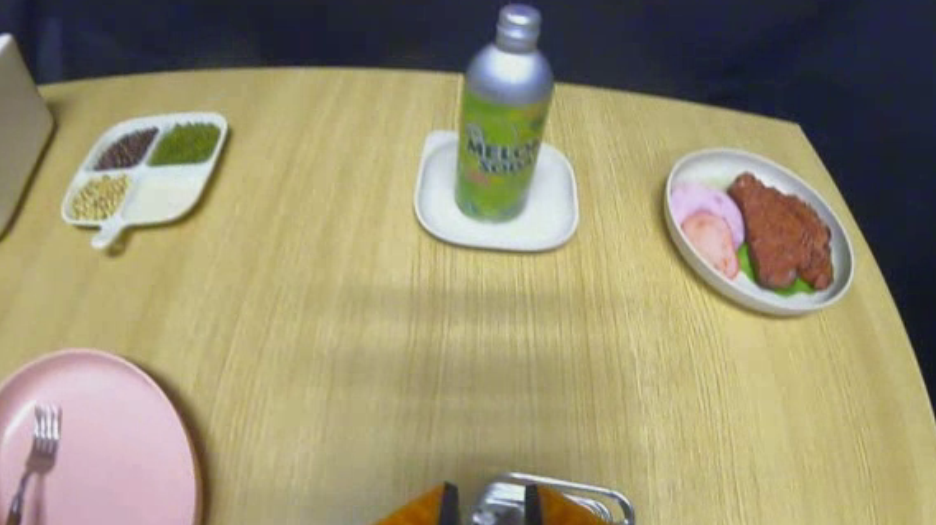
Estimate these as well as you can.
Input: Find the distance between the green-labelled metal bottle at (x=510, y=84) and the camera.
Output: About 314 mm from the camera.
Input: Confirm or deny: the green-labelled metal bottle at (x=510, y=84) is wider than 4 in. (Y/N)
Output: N
